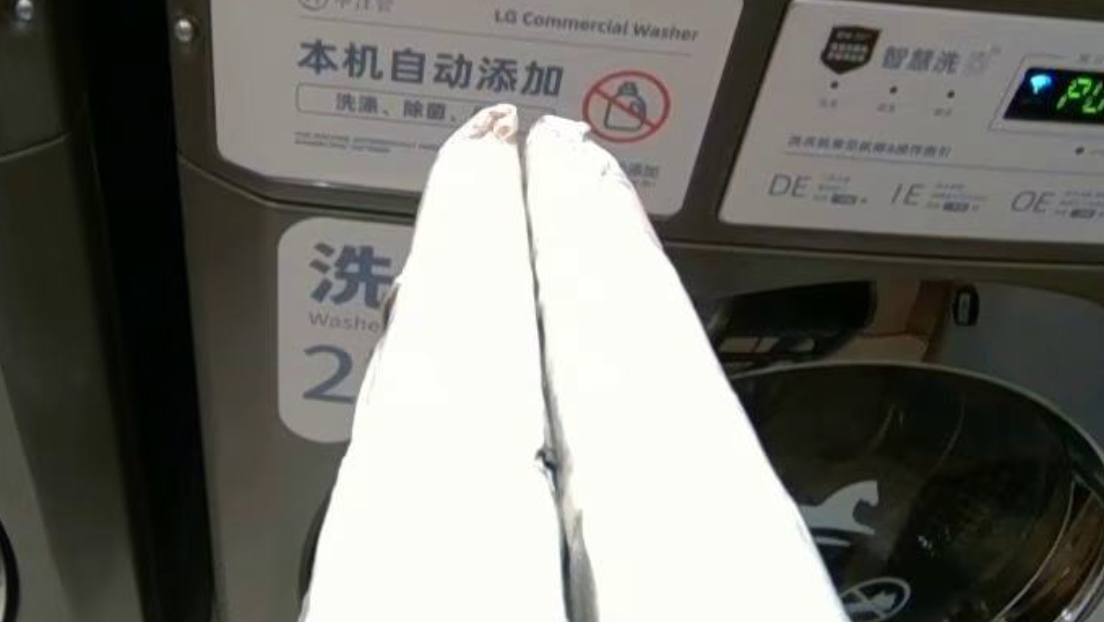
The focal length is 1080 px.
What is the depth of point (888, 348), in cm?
51.2
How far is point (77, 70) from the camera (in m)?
0.459
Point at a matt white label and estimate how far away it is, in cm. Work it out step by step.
Location: (375, 44)
Edges: (212, 48), (710, 108)
Apparent size = √((710 - 212)² + (108 - 48)²) = 502 px
Physical size ≈ 19.1 cm
Depth = focal length · physical size / apparent size = 1080 · 19.1 / 502 = 41.1 cm
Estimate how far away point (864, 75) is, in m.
0.398
